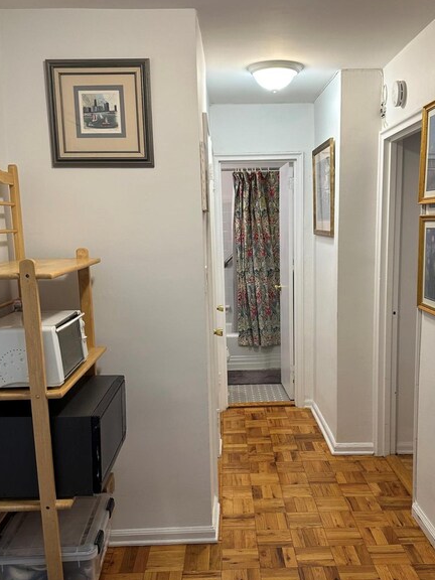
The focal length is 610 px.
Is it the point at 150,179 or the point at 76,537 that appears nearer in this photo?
the point at 76,537

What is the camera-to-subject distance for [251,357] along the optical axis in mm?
6271

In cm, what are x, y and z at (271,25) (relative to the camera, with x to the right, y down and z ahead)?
(24, -114, 273)

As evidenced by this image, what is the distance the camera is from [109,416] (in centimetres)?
216

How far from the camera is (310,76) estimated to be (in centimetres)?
375

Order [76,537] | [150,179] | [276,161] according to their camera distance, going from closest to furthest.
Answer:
1. [76,537]
2. [150,179]
3. [276,161]

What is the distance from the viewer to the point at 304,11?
256 centimetres

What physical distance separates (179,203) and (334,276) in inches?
59.2

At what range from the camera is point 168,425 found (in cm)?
276

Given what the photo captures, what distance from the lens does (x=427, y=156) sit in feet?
8.99

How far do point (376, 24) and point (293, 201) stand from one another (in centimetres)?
211

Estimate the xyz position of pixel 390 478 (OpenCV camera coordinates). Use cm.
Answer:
(100, 109, 345)

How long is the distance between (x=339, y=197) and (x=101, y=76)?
5.40 ft

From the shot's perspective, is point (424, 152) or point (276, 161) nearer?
point (424, 152)

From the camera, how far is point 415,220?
11.8 ft

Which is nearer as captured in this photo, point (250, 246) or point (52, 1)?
point (52, 1)

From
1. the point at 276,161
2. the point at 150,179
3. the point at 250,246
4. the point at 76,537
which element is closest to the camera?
the point at 76,537

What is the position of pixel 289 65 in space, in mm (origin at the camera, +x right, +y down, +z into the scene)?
(395, -1218, 3414)

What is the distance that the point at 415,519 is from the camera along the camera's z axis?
296 cm

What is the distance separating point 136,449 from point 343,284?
1.69 metres

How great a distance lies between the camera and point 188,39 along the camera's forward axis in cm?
257

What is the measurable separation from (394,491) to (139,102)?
2390 millimetres

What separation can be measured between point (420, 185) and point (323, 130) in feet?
4.88
